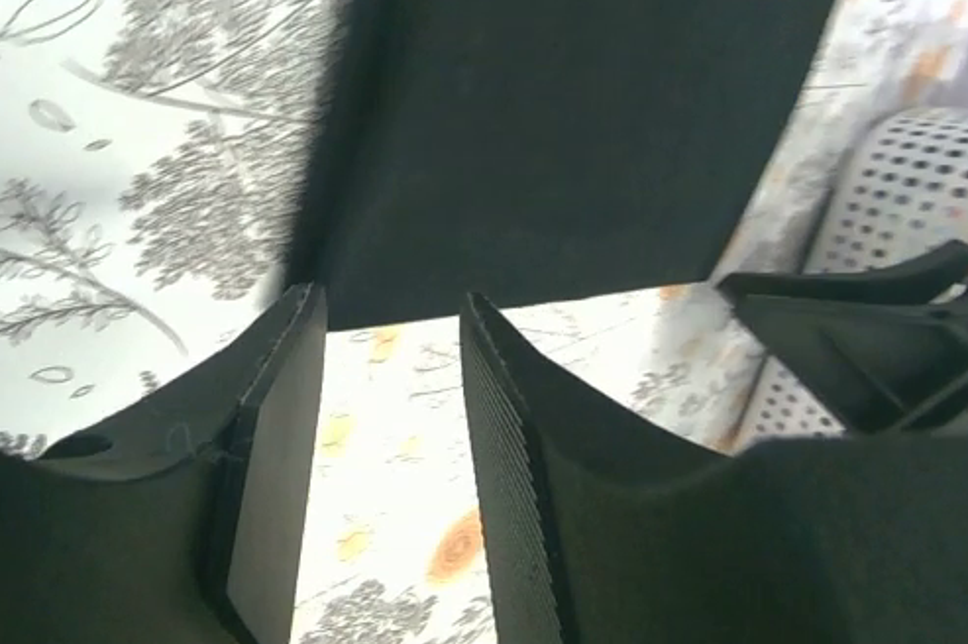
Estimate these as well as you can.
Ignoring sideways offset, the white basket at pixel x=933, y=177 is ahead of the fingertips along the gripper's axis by 21 centimeters.
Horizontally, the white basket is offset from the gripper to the right.
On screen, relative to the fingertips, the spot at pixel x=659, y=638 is lower.
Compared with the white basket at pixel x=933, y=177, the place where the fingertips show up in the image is lower.
